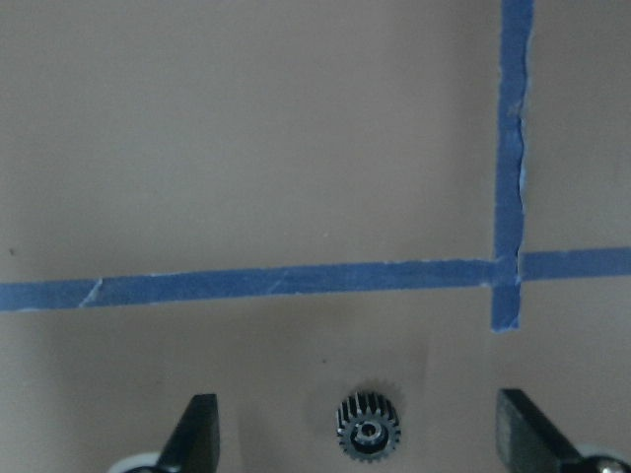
Give the depth of the small black toothed bearing gear at [369, 431] relative to the camera. Write numbers in words.
Six inches.
